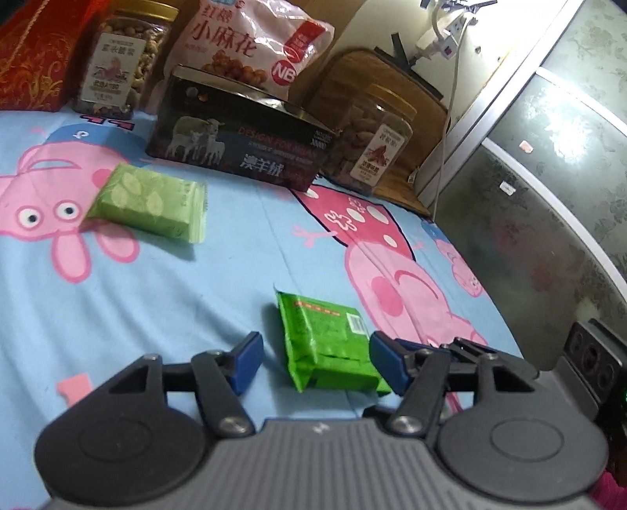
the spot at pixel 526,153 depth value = 50.5 centimeters
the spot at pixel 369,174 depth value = 44.1 centimeters
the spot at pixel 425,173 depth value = 70.3 centimeters
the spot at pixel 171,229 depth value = 17.2 centimeters
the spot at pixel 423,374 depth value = 8.4 centimeters
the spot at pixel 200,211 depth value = 19.1 centimeters
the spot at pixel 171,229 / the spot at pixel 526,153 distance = 70.3 centimeters
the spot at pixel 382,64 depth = 44.1 centimeters
